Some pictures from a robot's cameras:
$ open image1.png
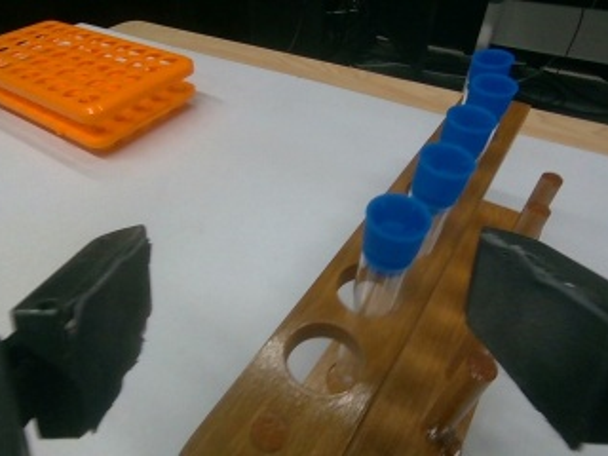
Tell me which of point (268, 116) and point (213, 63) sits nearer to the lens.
The nearer one is point (268, 116).
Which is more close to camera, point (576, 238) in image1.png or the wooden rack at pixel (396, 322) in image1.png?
Pretty sure it's the wooden rack at pixel (396, 322) in image1.png.
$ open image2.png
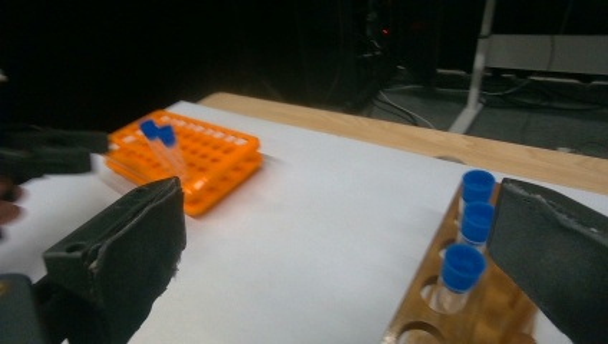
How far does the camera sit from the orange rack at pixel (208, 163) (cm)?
The orange rack at pixel (208, 163) sits about 37.6 centimetres away.
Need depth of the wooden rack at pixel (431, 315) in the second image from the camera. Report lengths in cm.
Its depth is about 15.5 centimetres.
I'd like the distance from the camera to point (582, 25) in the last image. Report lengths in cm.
139.6 centimetres, roughly.
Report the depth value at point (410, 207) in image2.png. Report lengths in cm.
About 33.1 centimetres from the camera.
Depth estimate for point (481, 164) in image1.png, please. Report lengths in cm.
Its depth is about 19.3 centimetres.
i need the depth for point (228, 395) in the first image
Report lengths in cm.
About 11.2 centimetres.
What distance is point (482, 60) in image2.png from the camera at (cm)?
142.8 centimetres.
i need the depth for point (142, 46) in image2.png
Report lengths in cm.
Around 115.2 centimetres.
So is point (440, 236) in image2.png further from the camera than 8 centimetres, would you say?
yep
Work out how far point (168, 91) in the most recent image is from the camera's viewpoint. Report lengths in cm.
Roughly 129.4 centimetres.
